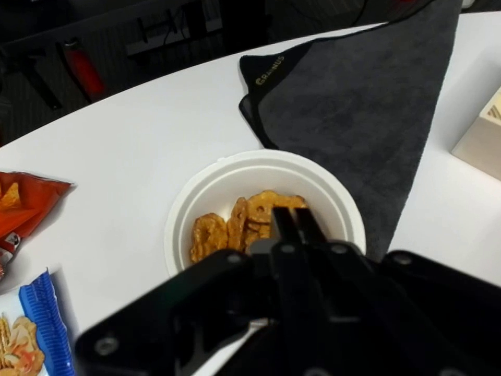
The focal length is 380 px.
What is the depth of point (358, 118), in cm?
39.4
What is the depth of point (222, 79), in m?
0.454
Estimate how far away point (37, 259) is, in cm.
37.8
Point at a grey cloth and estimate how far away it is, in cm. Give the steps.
Pixel: (338, 103)
Endpoints: (245, 79), (428, 132)
Apparent size = sqrt((428 - 245)^2 + (132 - 79)^2) = 191 px
Physical size: about 19.9 cm
Distance = focal length * physical size / apparent size = 380 * 19.9 / 191 = 39.6 cm
